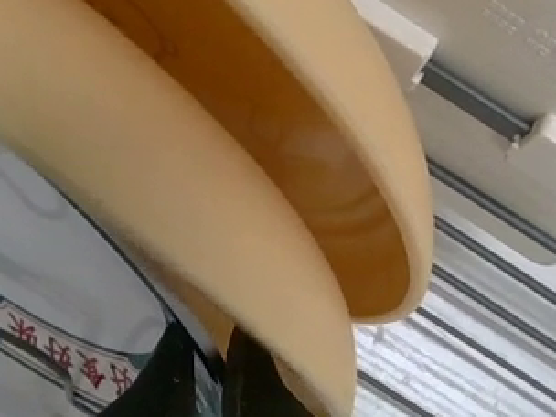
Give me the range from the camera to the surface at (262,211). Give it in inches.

4 in

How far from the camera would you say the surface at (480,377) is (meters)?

0.28 m

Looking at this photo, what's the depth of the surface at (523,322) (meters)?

0.28 m

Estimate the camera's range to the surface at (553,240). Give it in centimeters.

21 cm

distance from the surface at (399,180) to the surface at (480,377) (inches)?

8 in

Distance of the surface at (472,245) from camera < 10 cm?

nope

